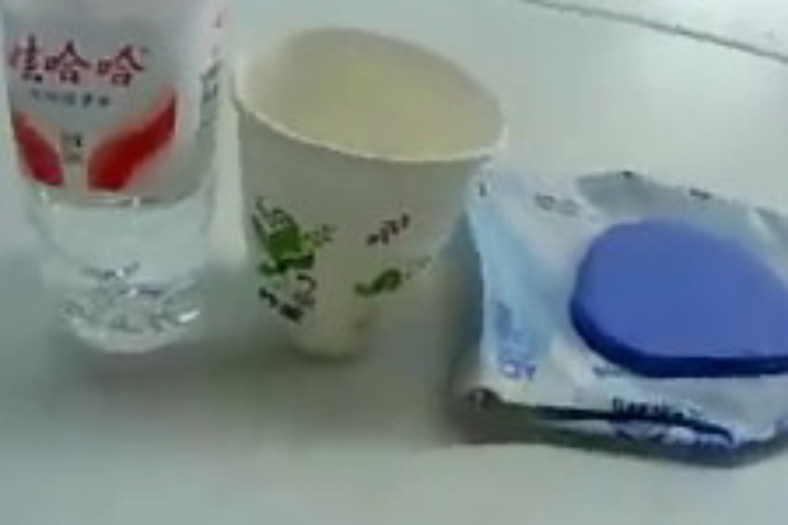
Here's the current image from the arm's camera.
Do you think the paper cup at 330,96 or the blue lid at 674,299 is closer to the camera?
The paper cup
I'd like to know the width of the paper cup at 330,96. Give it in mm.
Around 61 millimeters
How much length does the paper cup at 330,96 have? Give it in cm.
Around 8.8 centimeters
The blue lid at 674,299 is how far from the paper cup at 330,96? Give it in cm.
Around 14.4 centimeters
